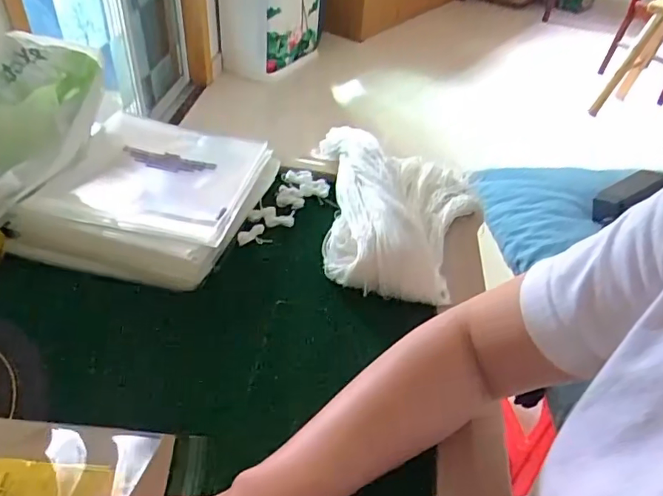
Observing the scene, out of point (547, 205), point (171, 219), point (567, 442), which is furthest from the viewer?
point (547, 205)

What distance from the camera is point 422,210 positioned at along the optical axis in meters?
0.615

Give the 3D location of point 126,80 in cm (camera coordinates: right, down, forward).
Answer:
(-87.6, -71.6, 222.6)

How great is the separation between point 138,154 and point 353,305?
0.334 metres

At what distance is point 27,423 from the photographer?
38.8 cm

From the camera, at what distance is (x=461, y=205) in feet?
2.055

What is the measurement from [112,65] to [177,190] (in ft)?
5.890

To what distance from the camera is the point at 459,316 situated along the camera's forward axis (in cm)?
39.1

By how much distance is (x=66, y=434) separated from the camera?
14.76 inches

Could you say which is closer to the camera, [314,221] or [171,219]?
[171,219]

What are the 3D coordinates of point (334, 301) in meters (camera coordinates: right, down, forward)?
(0.003, 0.054, 0.524)

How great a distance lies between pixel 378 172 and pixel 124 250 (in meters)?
0.279

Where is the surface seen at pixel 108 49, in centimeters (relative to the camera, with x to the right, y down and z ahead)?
(-87.7, -78.2, 205.3)

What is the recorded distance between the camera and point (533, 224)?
892 millimetres

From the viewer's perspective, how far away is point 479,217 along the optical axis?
658 millimetres

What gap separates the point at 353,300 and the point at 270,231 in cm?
13.9

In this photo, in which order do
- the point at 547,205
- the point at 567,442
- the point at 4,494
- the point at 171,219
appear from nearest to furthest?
the point at 567,442 < the point at 4,494 < the point at 171,219 < the point at 547,205

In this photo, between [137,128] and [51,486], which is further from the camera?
[137,128]

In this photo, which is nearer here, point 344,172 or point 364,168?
point 364,168

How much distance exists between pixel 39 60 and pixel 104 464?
1.612ft

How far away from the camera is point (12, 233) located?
0.542m

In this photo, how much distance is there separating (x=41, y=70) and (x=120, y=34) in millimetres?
1822

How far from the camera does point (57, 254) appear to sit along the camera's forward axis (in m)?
0.535
